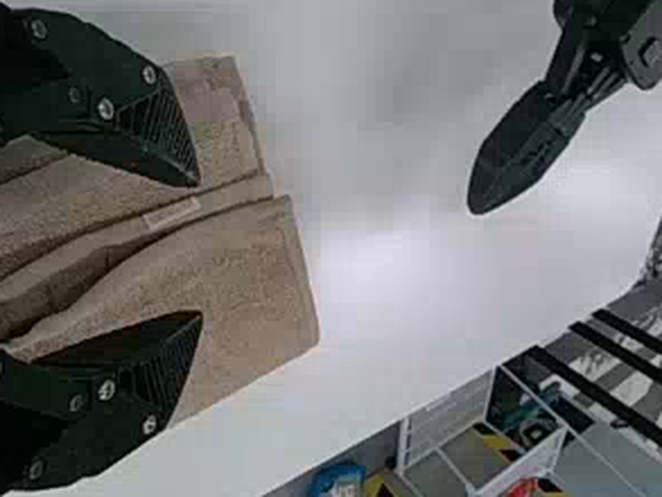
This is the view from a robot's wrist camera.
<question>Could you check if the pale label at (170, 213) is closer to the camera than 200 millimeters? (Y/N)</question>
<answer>N</answer>
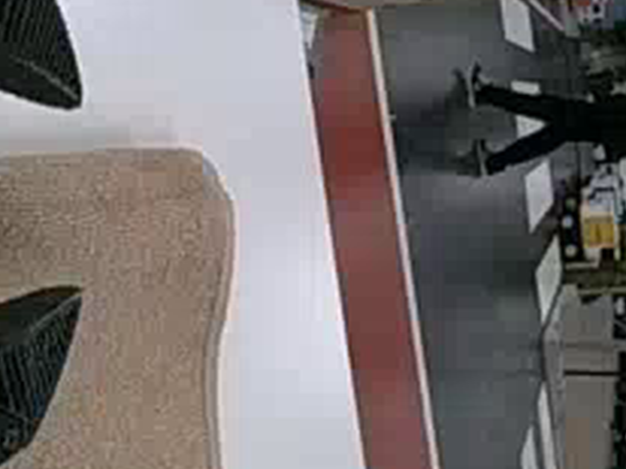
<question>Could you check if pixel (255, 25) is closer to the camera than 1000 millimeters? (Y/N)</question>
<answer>Y</answer>
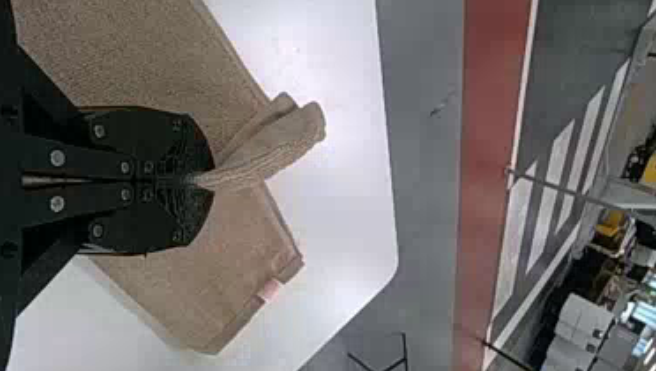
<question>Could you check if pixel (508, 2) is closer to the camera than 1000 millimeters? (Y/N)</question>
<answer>N</answer>
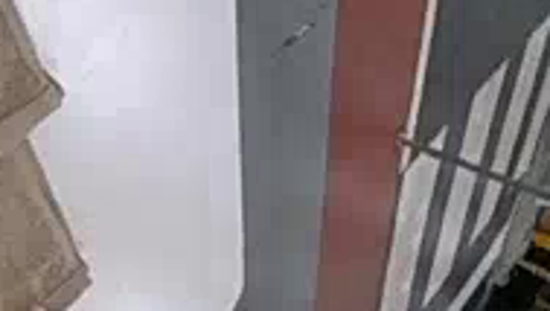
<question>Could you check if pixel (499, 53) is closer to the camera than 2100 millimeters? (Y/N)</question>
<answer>N</answer>
